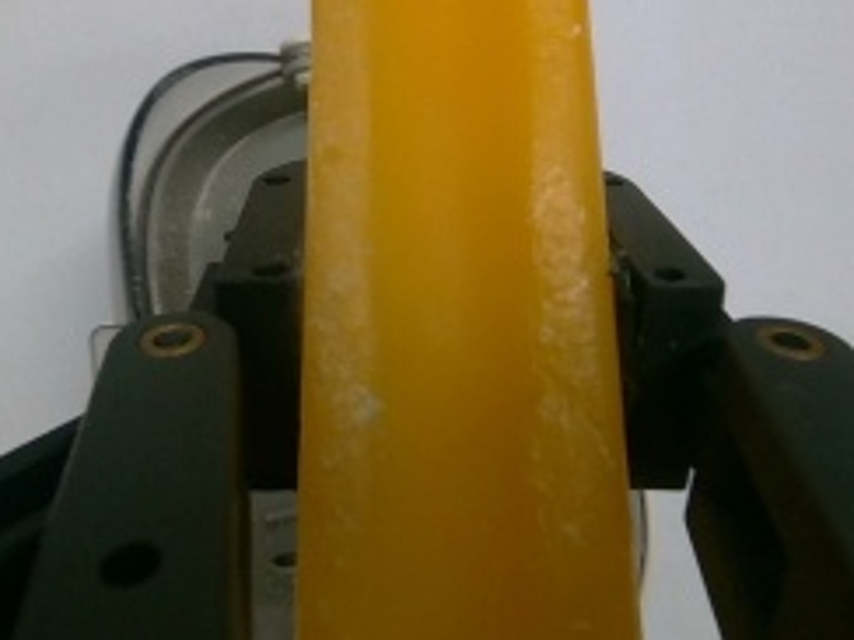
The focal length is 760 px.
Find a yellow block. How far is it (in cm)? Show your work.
Pixel: (463, 442)
Edge pixels: (309, 246), (607, 246)
Size in the image = 607 - 309 = 298 px
Real size ~ 3.0 cm
Distance = focal length * real size / size in the image = 760 * 3.0 / 298 = 7.7 cm
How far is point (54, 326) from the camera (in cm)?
17.0
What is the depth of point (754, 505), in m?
0.070
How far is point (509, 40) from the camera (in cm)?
8.3
